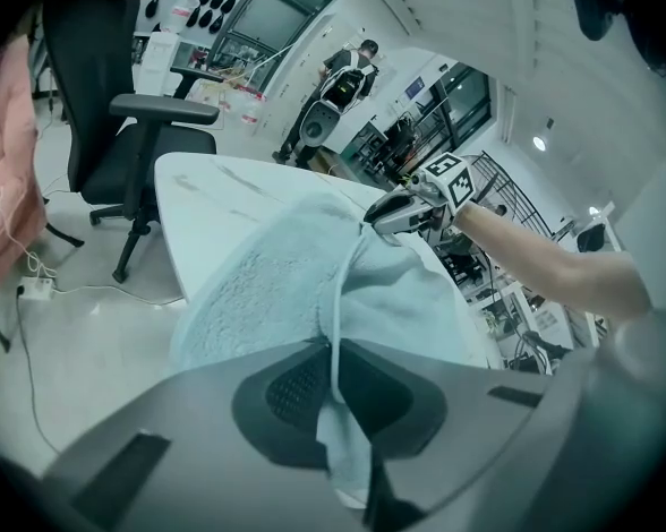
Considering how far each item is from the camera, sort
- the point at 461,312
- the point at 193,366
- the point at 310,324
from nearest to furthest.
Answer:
the point at 193,366
the point at 310,324
the point at 461,312

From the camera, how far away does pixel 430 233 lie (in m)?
0.30

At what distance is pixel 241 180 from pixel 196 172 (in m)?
0.05

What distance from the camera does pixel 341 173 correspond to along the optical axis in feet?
7.26

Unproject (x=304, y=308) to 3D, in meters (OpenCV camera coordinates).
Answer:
(-0.023, 0.034, 0.132)

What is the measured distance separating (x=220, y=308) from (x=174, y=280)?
0.04 metres

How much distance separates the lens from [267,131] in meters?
1.81

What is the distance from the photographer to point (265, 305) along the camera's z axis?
0.398 ft

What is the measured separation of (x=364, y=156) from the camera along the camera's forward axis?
3.25m

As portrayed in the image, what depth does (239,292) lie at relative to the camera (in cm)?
11.6

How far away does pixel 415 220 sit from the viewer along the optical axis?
0.26 meters

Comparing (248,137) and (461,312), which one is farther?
(248,137)

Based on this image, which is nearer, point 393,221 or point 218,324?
point 218,324

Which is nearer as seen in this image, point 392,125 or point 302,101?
point 302,101

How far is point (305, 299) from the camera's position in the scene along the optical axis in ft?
0.45

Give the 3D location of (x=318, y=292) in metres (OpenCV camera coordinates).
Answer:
(-0.012, 0.022, 0.142)

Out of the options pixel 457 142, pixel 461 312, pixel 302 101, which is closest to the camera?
pixel 461 312

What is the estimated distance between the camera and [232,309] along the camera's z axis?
4.32 inches

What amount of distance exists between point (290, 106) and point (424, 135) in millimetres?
3892

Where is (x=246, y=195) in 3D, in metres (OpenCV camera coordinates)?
(-0.088, -0.071, 0.154)

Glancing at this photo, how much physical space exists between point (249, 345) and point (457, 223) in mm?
396

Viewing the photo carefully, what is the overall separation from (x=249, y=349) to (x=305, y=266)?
0.08m

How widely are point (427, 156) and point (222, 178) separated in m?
6.23
